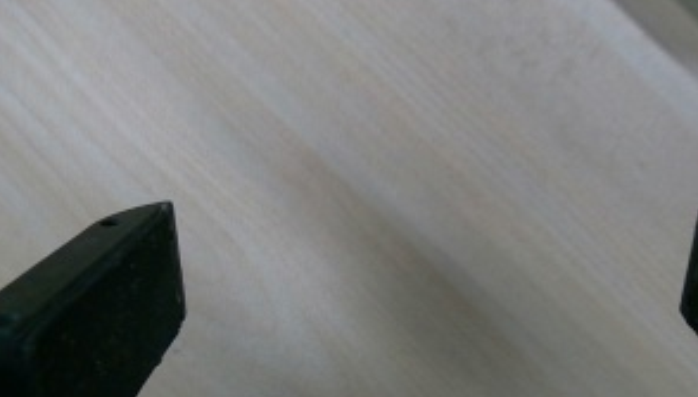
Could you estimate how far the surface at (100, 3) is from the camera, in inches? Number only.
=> 6.2
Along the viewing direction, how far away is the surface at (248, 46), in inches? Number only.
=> 6.1
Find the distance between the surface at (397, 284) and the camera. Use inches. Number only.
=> 6.1
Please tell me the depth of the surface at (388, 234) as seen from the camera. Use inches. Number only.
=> 6.0
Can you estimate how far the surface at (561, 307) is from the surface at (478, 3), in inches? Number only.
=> 3.7
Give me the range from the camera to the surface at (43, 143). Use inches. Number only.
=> 6.4
